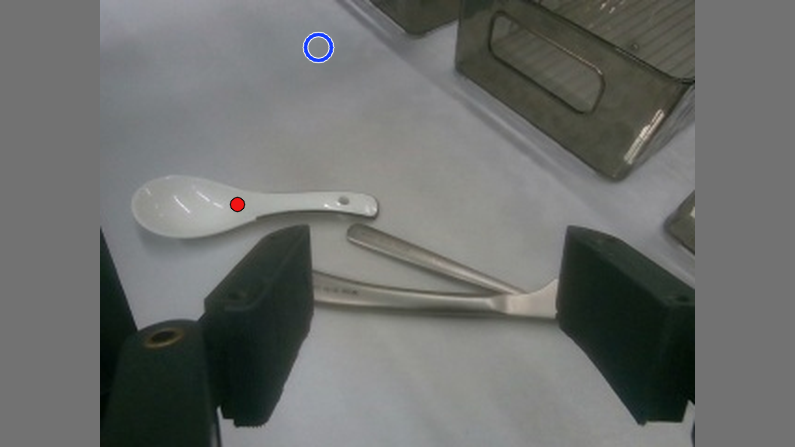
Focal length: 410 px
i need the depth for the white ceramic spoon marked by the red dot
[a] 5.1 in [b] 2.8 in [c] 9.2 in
[c]
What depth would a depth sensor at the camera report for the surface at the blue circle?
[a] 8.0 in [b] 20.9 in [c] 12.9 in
[c]
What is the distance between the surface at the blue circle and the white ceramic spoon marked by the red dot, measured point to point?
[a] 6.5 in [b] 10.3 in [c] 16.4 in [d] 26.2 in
[a]
